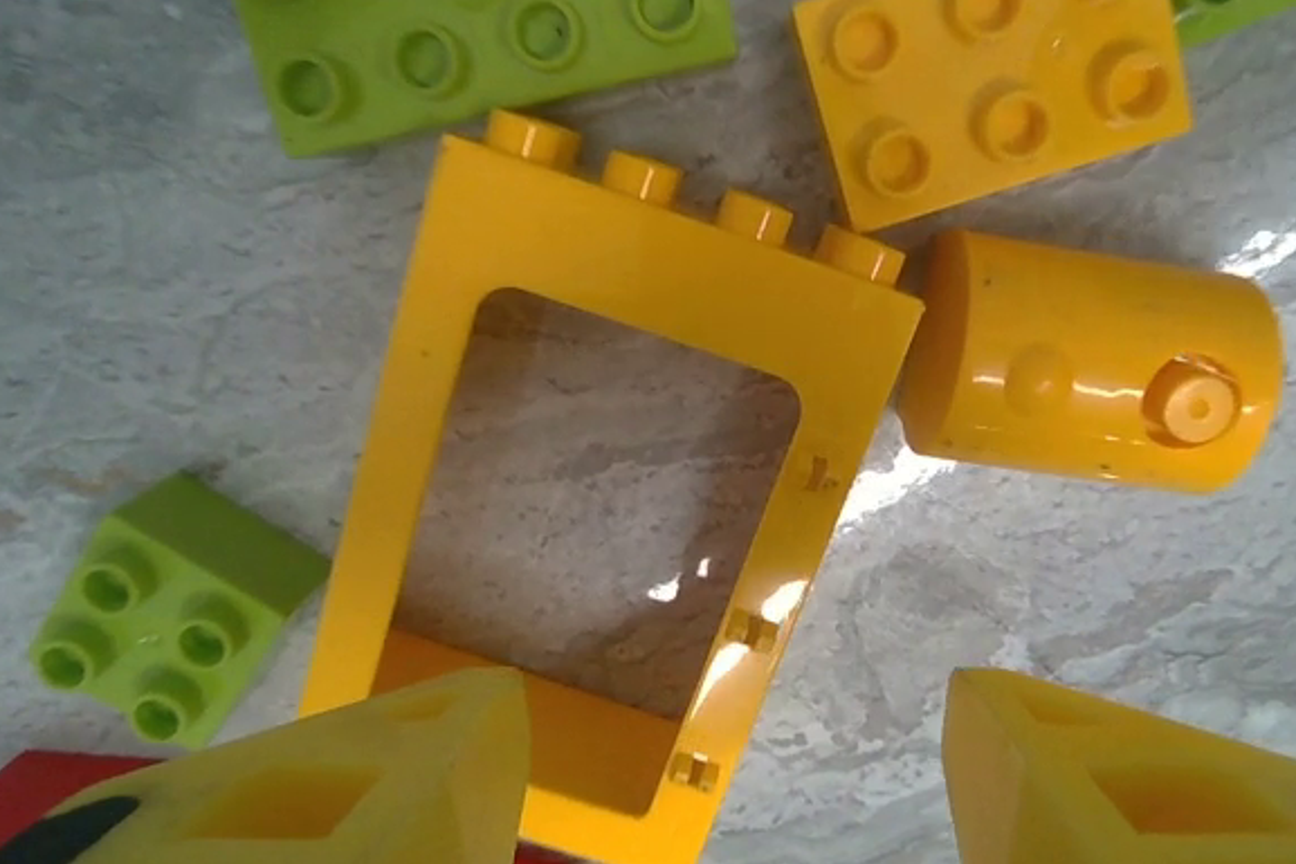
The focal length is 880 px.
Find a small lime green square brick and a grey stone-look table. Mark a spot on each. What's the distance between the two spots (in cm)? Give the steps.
Small lime green square brick: at (162, 611), depth ≈ 13.7 cm
Grey stone-look table: at (176, 342), depth ≈ 14.6 cm
Gap across the image ≈ 4.3 cm
Depth gap = 14.6 - 13.7 = 0.9 cm
Straight-line distance = √(gap across the image² + depth gap²) = √(4.3² + 0.9²) = 4.4 cm
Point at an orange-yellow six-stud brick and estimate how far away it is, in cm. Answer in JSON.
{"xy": [993, 59], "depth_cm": 11.6}
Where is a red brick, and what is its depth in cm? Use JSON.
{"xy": [39, 775], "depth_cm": 16.1}
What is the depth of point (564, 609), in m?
0.158
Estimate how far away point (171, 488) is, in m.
0.147
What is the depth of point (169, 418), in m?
0.150
